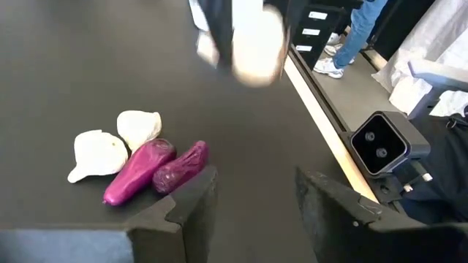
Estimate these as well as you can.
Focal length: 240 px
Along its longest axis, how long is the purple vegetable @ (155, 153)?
About 5.5 centimetres
